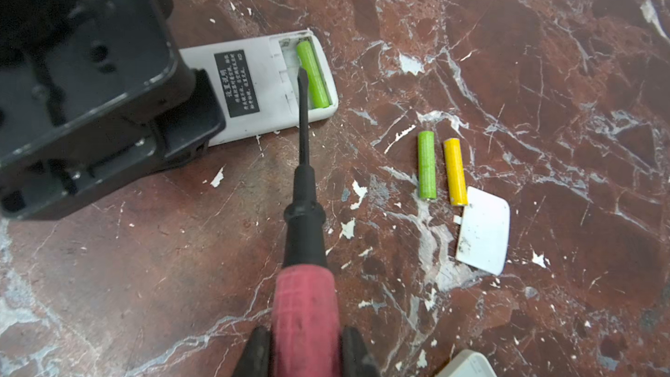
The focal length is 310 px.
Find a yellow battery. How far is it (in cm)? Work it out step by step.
Location: (452, 144)
Opposite edges: (451, 138), (459, 205)
Size in the image = √((459 - 451)² + (205 - 138)²) = 67 px
Physical size ≈ 4.3 cm
Depth = focal length × physical size / size in the image = 310 × 4.3 / 67 = 19.9 cm
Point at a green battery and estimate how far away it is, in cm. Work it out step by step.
Location: (425, 138)
Opposite edges: (425, 131), (428, 198)
Size in the image = √((428 - 425)² + (198 - 131)²) = 67 px
Physical size ≈ 4.3 cm
Depth = focal length × physical size / size in the image = 310 × 4.3 / 67 = 19.9 cm
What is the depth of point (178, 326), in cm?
16.0
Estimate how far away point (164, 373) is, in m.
0.15
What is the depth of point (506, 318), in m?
0.20
